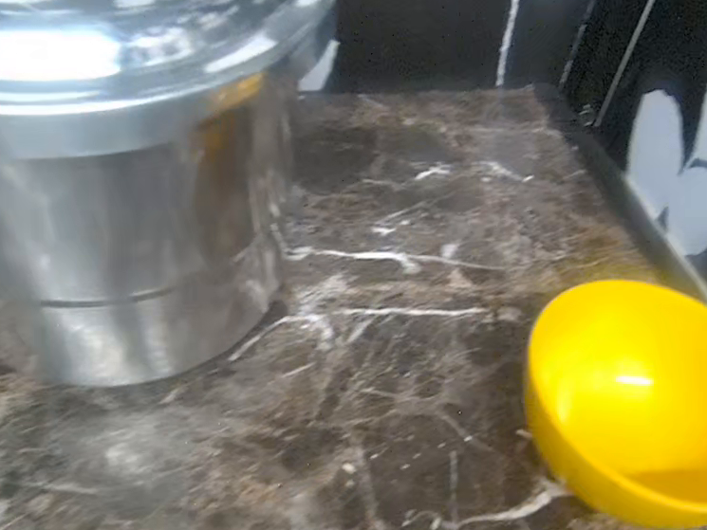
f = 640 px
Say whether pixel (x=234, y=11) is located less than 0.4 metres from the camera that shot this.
yes

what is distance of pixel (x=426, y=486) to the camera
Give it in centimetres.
28.3 centimetres

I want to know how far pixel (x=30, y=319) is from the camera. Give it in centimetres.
25.9 centimetres

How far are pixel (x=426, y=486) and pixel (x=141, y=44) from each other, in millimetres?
201 millimetres

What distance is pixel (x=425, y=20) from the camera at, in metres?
0.519 metres

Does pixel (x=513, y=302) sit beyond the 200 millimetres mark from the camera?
yes

